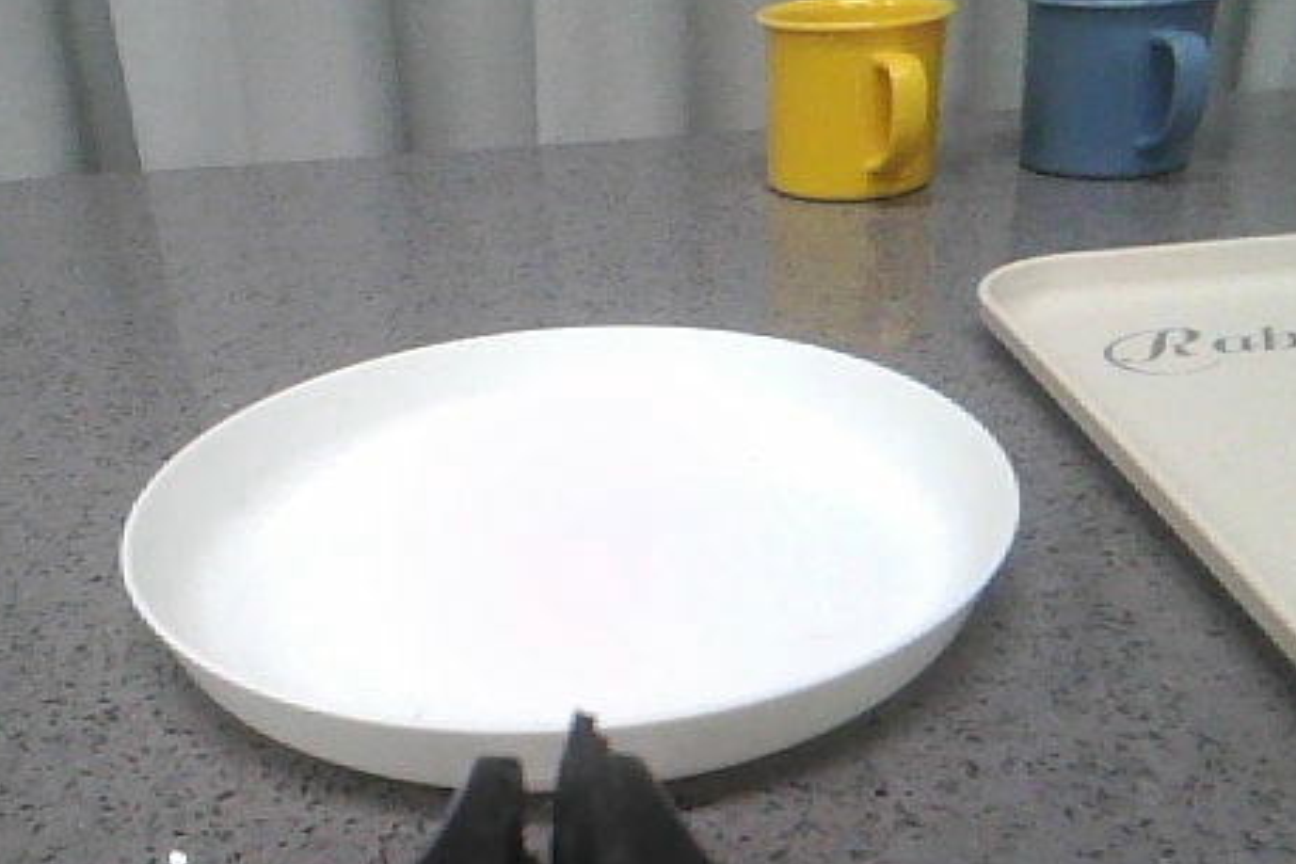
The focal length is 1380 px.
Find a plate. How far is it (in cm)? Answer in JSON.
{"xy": [696, 537], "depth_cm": 30.7}
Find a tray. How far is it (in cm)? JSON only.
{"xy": [1269, 382], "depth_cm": 35.7}
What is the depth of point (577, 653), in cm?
26.8
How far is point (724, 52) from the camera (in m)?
0.693
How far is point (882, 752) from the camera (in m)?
0.236
